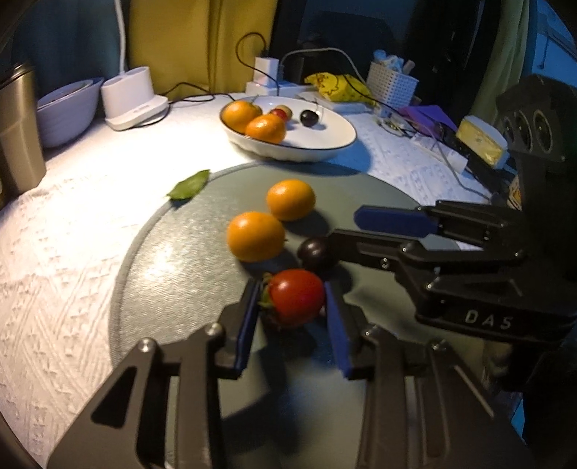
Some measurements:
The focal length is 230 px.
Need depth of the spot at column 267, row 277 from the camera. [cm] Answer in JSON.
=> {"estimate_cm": 11.7}
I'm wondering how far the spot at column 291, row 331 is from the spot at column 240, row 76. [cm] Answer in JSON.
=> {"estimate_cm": 45.1}
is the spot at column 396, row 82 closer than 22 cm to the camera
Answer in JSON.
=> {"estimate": false}
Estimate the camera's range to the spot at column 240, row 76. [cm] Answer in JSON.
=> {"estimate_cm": 36.6}
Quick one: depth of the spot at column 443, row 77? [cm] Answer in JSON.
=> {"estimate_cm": 67.1}
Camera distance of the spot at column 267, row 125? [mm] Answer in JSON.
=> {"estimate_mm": 212}
